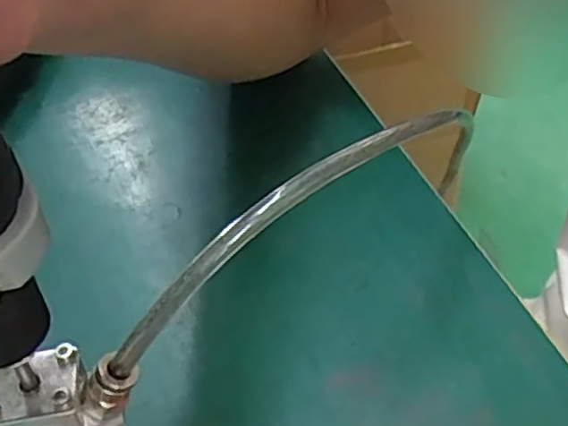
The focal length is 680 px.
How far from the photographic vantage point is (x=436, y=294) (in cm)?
29.3

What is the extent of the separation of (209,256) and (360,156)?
2.00 inches

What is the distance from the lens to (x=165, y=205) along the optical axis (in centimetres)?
33.6

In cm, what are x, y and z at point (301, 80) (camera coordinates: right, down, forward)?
(1.0, -7.3, 37.1)

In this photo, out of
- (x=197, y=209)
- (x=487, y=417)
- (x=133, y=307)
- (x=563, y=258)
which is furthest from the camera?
(x=563, y=258)

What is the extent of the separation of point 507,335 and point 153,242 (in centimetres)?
16.4

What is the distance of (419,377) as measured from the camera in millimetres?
268

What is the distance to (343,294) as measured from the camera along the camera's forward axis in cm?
29.8

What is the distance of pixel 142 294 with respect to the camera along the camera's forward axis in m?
0.306

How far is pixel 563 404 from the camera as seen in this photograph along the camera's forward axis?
255 mm

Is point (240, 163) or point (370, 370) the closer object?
point (370, 370)

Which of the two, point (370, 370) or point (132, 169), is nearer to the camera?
point (370, 370)

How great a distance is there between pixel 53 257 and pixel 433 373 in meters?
0.179

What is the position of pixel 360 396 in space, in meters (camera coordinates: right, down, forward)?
(0.030, 0.072, 0.266)

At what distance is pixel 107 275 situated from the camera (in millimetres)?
312

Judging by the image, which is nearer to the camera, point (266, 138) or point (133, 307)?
point (133, 307)

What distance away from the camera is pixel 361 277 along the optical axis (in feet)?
0.990

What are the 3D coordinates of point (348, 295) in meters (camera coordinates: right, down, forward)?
(0.028, 0.036, 0.297)

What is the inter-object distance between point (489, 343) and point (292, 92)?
0.172 meters

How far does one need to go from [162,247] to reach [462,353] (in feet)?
0.470

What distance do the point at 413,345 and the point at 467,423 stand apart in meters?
0.038

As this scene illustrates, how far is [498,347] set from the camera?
27.1cm

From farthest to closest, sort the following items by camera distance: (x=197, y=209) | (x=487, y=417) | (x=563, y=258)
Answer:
(x=563, y=258) → (x=197, y=209) → (x=487, y=417)
